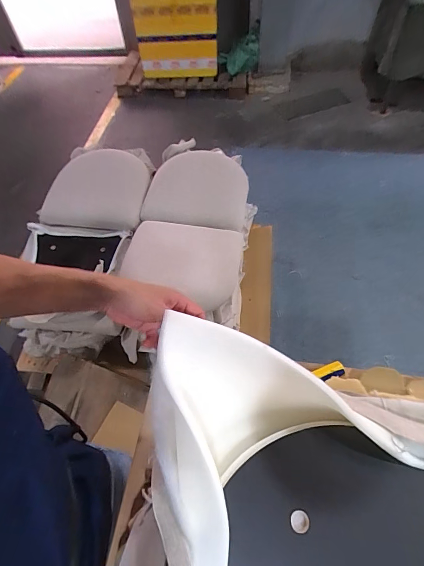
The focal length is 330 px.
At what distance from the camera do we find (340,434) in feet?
1.329

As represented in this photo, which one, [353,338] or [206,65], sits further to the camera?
[206,65]

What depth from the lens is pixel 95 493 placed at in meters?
0.419

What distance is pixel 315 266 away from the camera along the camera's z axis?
1.895 metres

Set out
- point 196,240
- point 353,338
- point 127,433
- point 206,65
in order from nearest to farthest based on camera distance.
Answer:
point 127,433 < point 196,240 < point 353,338 < point 206,65

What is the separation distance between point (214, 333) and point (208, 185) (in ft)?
3.881

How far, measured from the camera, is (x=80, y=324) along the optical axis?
1.294 m

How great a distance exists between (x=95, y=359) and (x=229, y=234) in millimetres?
820

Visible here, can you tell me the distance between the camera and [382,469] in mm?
389

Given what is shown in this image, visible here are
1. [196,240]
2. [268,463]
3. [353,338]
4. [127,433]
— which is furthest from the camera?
[353,338]

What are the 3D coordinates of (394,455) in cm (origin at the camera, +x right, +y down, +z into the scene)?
(21.4, 20.2, 38.5)

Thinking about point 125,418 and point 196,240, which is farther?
point 196,240

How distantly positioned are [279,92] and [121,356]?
195.8cm

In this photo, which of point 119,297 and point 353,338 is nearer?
point 119,297

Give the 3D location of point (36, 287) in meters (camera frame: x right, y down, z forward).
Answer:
(-0.216, 0.005, 0.405)

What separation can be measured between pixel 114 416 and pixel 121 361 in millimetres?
270

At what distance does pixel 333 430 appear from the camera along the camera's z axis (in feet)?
1.333

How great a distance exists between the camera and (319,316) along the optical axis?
5.479 ft

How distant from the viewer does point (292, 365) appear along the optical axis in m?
0.398

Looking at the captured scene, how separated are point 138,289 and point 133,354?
982mm

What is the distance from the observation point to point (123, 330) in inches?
51.67

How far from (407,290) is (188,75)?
218.2cm

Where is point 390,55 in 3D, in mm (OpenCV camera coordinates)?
(1102, -1402, 2031)
